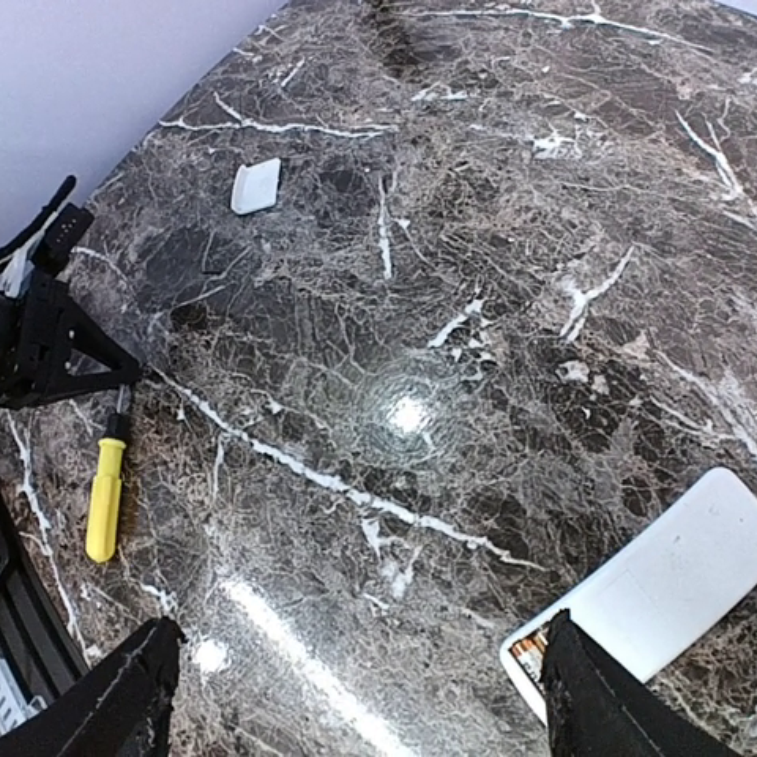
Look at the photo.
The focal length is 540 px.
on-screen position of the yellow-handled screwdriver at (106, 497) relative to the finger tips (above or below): Above.
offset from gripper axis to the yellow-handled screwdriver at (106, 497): 0.162m left and 0.116m down.
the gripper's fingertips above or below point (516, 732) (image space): Above.
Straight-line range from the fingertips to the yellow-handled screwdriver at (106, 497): 0.274m.
